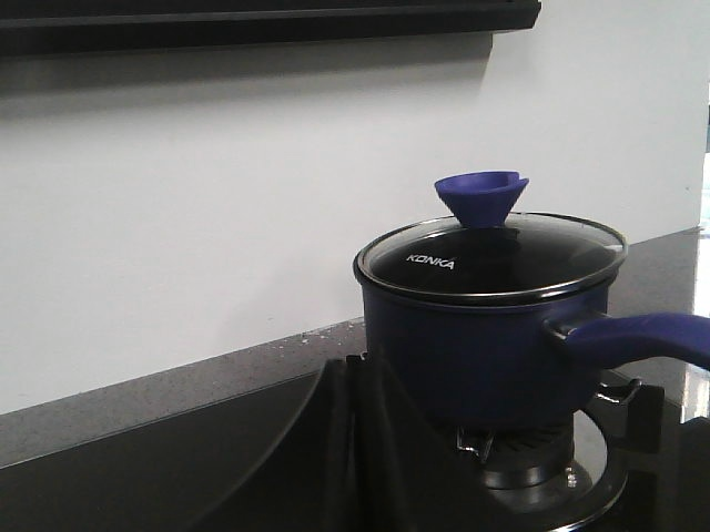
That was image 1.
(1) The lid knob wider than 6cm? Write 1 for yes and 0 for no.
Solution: 0
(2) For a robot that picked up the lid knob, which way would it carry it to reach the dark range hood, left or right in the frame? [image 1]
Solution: left
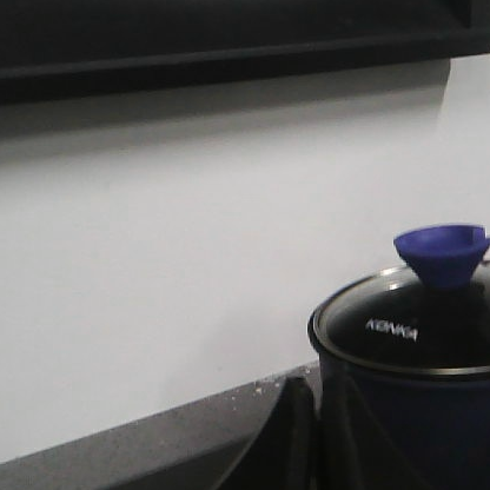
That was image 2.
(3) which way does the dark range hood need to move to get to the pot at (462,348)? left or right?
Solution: right
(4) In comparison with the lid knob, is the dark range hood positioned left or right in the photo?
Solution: left
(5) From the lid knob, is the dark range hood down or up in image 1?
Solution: up
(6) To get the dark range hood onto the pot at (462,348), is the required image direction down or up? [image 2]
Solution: down
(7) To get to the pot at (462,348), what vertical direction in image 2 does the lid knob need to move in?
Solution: down
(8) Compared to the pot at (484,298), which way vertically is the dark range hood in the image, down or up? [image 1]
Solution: up
